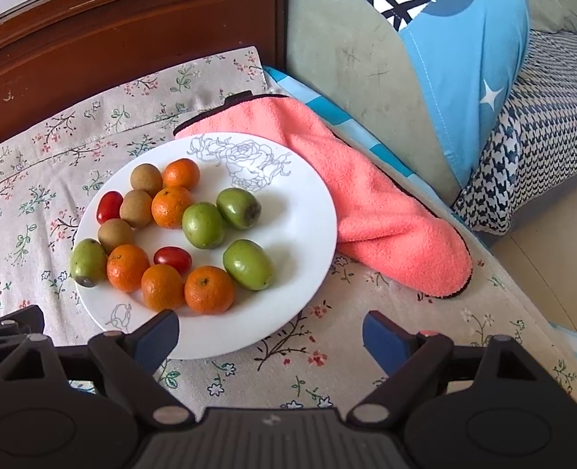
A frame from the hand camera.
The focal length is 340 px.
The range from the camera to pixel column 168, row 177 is 25.8 centimeters.
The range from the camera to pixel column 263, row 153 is 28.9 centimeters.
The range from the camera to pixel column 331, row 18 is 34.1 centimeters.
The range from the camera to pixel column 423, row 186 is 31.0 centimeters.
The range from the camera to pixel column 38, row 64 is 28.3 centimeters.
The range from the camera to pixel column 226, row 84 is 40.2 centimeters.
